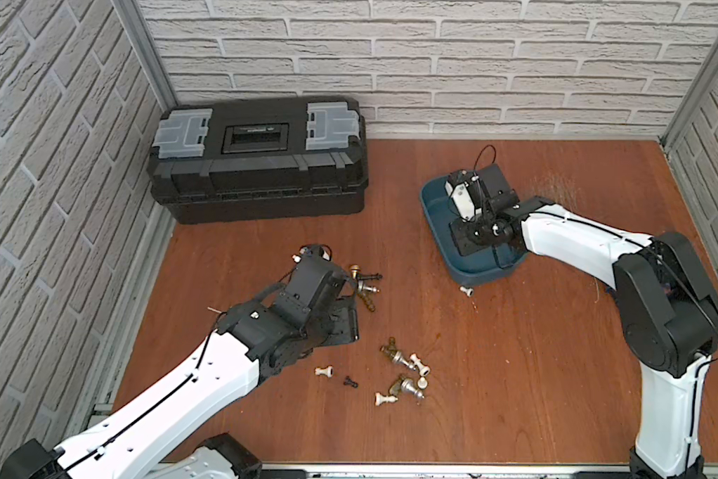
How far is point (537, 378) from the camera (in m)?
0.88
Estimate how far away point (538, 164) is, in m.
1.19
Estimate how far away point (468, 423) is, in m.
0.83
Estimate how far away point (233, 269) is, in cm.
100.6
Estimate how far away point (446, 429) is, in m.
0.82
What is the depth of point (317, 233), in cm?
105.7
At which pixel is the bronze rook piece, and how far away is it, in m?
(394, 389), 0.850 m
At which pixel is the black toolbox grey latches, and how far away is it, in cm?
(280, 155), 95.5 cm
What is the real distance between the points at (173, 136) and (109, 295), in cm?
32.5
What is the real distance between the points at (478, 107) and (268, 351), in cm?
82.7
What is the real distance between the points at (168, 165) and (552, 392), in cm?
79.3
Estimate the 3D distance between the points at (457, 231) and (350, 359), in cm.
29.3
